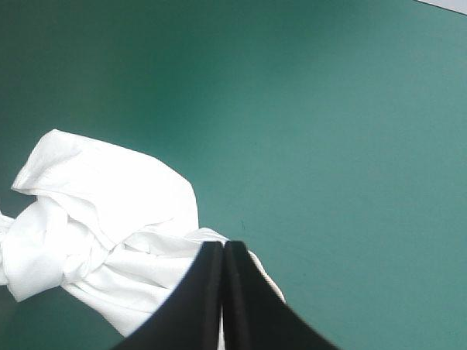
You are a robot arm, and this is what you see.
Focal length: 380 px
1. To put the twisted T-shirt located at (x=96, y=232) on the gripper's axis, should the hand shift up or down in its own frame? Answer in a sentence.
You'd move down.
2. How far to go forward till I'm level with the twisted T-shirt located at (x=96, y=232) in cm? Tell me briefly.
Roughly 23.6 centimetres.
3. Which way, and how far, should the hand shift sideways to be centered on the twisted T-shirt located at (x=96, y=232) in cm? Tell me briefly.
Best guess: 12.5 centimetres to the left.
